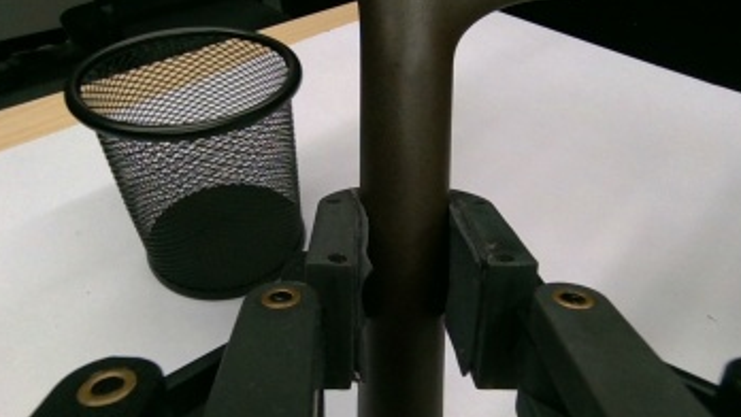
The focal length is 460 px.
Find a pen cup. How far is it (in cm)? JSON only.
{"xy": [179, 96], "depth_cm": 22.9}
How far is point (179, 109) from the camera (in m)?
0.233
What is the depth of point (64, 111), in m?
0.375
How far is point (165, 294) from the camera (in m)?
0.226
